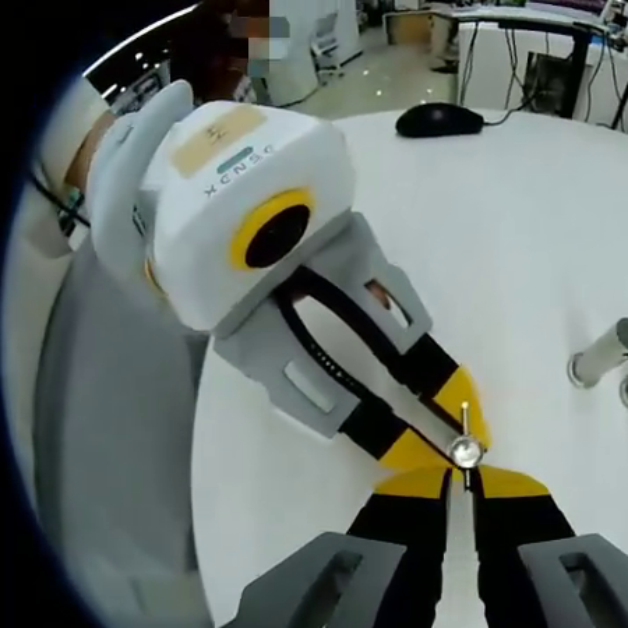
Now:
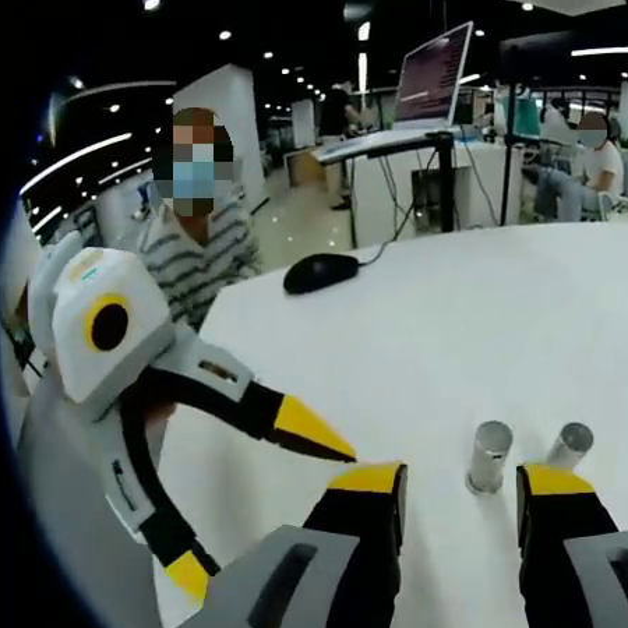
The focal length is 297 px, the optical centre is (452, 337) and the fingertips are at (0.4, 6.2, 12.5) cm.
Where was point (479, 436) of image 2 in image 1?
[617, 328]
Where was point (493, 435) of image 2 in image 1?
out of view
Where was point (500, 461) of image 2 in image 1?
[626, 359]
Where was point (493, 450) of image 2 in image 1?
[627, 346]
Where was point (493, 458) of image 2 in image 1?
[623, 355]
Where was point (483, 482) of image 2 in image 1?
[586, 374]
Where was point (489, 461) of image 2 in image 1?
[610, 356]
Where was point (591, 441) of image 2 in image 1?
out of view
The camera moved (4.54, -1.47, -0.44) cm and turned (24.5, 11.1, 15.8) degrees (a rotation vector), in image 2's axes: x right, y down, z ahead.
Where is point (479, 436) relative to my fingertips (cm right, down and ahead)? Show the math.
Match in image 1: (617, 328)
Lens distortion: too large to triangulate
Estimated depth ≈ 14.3 cm
Right of the camera ≈ 1.4 cm
Down from the camera ≈ 5.0 cm
From the fingertips = (right, down, depth) - fingertips = (1.4, 5.0, 14.3) - (0.4, 6.2, 12.5) = (1.0, -1.2, 1.8) cm
If I closed now, would that point be between the fingertips? no
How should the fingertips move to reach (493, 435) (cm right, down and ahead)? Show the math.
Match in image 1: out of view, so can't triangulate
Estimated depth ≈ 14.2 cm
Right of the camera ≈ 2.0 cm
Down from the camera ≈ 4.9 cm
From the fingertips = (right, down, depth) - fingertips = (2.0, 4.9, 14.2) - (0.4, 6.2, 12.5) = (1.6, -1.3, 1.7) cm
If I closed now, would that point be between the fingertips? no
